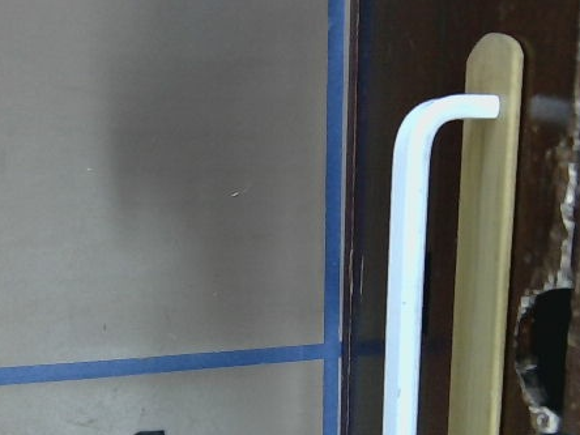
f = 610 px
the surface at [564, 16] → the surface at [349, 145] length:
19.0 centimetres
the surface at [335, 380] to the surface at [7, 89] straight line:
24.8 centimetres
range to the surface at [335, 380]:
37.3 centimetres
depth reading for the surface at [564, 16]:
17.4 centimetres
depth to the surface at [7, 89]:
31.5 centimetres
